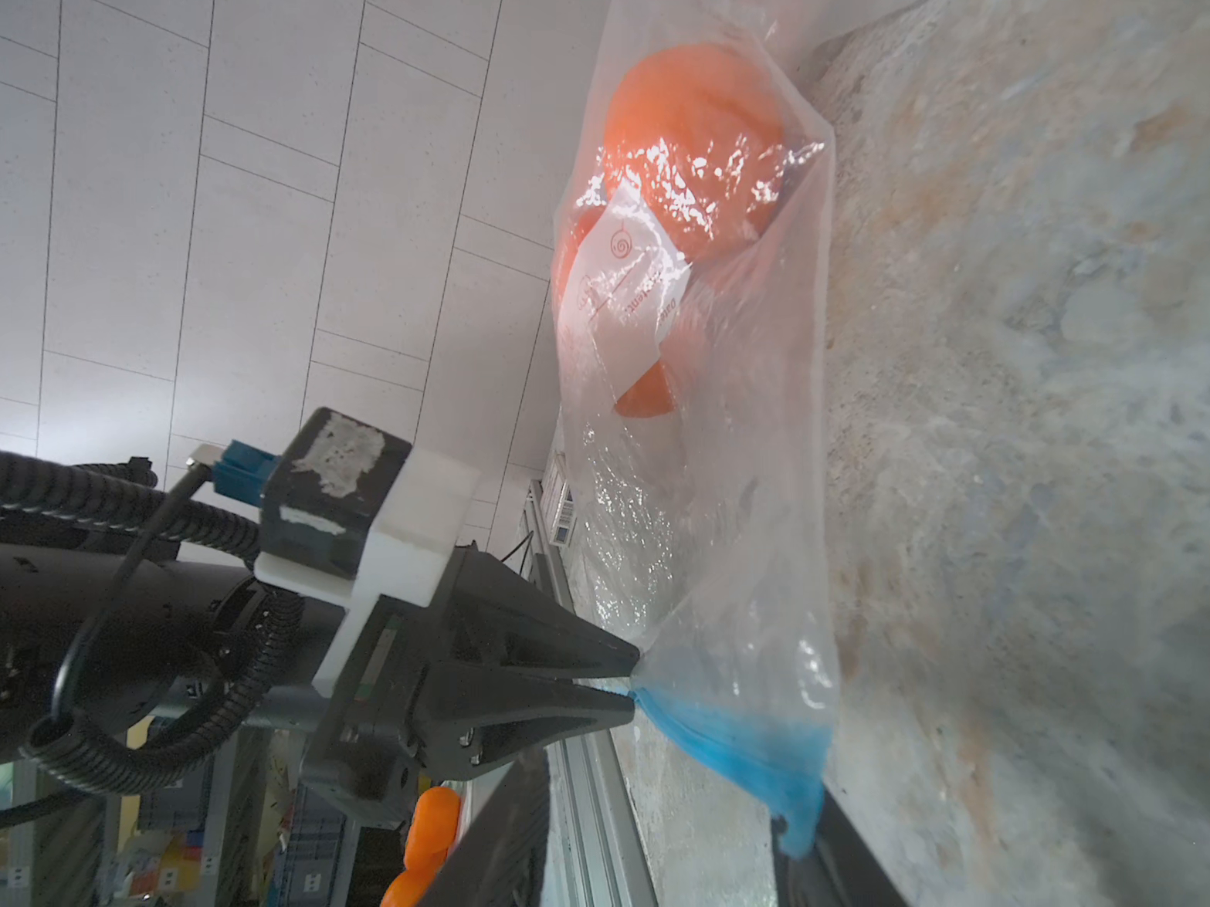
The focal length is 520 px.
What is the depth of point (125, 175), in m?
0.548
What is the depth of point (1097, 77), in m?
0.114
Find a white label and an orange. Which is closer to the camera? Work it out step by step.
White label: pixel (620, 262), depth ≈ 24.7 cm
Orange: pixel (692, 133), depth ≈ 21.8 cm
Compare the depths: 21.8 < 24.7
Closer: orange
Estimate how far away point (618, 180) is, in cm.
23.7
